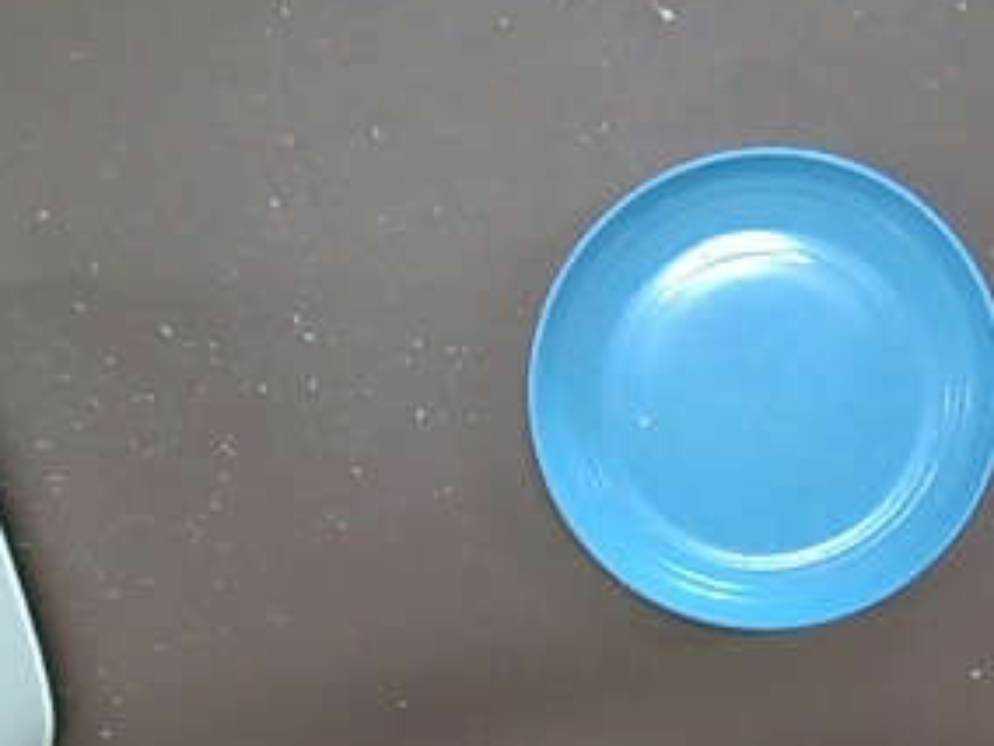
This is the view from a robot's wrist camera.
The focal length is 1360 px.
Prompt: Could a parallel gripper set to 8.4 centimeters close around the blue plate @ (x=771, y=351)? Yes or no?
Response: no

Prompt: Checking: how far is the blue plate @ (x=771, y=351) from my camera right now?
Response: The depth is 572 millimeters.

